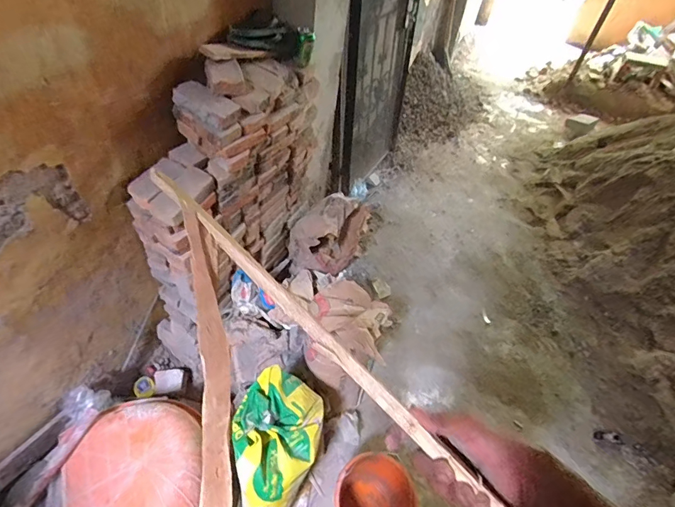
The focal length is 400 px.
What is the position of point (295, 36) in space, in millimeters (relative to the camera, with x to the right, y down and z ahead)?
(-132, -685, 1229)

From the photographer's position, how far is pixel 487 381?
5.423 ft

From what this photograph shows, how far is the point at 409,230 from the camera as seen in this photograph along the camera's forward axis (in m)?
2.215

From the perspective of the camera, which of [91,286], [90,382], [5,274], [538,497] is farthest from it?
[90,382]

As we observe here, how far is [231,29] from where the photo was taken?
1119 millimetres

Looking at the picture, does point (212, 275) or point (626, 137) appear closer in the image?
point (212, 275)

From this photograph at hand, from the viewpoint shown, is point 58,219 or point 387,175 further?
point 387,175

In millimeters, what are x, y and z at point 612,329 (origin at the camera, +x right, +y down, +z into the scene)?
(1202, 327, 1808)

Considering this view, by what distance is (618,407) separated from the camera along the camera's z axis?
1591mm

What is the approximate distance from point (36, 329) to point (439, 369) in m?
1.368

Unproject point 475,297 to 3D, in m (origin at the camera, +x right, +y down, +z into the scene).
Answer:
(0.654, 0.207, 1.939)

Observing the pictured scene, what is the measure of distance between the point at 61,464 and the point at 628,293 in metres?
2.211

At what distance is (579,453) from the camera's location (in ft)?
4.775

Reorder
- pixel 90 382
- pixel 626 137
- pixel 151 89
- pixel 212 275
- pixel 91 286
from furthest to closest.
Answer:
pixel 626 137
pixel 90 382
pixel 91 286
pixel 151 89
pixel 212 275

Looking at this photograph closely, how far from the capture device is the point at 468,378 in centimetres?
164.2

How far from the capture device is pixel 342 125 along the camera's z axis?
6.088ft

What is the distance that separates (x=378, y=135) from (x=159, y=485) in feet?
6.666

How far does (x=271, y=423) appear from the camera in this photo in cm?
111.0

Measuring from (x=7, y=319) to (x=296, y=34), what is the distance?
3.619 ft

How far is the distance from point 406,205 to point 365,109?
615mm

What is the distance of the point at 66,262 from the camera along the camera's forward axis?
3.274 ft

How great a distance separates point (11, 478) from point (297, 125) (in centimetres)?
128.6

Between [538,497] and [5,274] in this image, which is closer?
[538,497]
